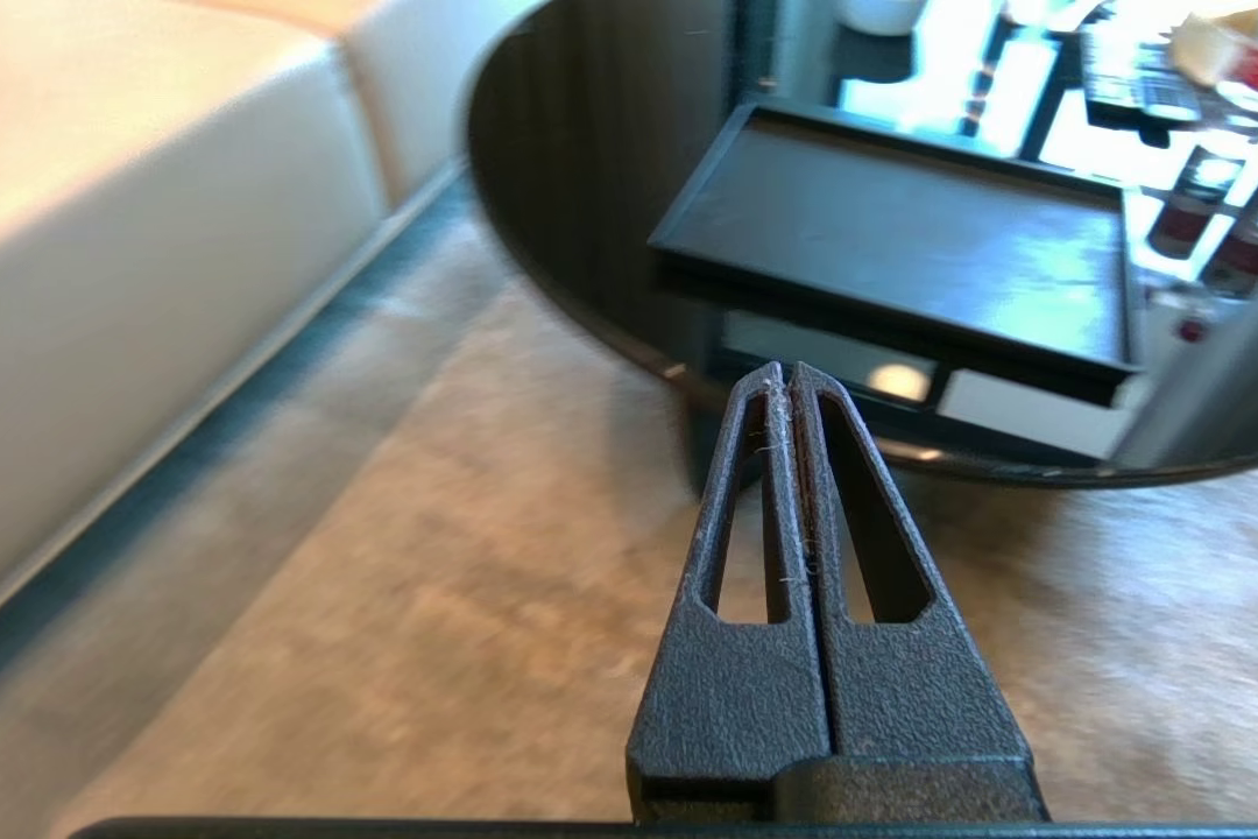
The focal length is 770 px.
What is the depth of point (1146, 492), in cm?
102.0
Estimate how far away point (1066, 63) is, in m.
0.871
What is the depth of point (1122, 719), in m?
0.817
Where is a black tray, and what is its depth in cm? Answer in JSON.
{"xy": [847, 228], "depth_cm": 61.7}
